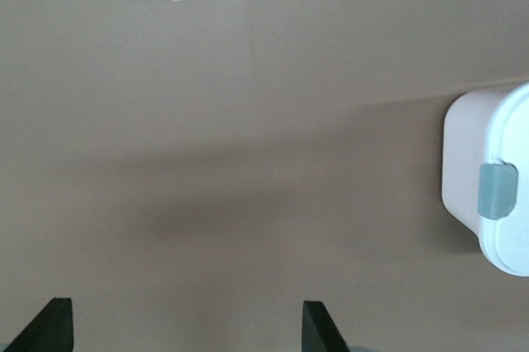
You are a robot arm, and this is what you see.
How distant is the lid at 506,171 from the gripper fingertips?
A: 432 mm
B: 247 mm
A

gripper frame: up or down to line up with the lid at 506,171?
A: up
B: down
A

